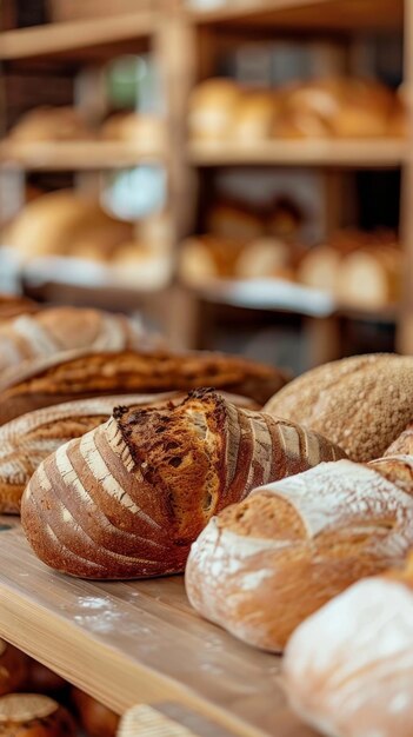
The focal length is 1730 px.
<question>Please tell me the depth of the point at (x=7, y=530) as seen from the camera. A rough figure will do. Tell me briefly.</question>
<answer>Its depth is about 2.3 m.</answer>
<question>Range to the blurred bread on shelf at (x=51, y=126)? A rough figure will do. Tell me briefly.</question>
<answer>It's 4.7 m away.</answer>
<question>Which is the more distant of the point at (x=12, y=623) and the point at (x=8, y=1)? Tell me briefly.</question>
<answer>The point at (x=8, y=1) is farther.</answer>
<question>How far from the blurred bread on shelf at (x=51, y=126) is the point at (x=384, y=496)? A rough figure will do. Tell me briefly.</question>
<answer>That's roughly 2.9 m.</answer>
<question>What's the depth to the point at (x=384, y=496)? A rough figure will do. Tell me briefly.</question>
<answer>Looks like 2.0 m.</answer>
<question>how far is the point at (x=8, y=1) from the point at (x=7, y=530) in real life
A rough figure will do. Tell me briefly.</question>
<answer>Somewhere around 2.8 m.</answer>
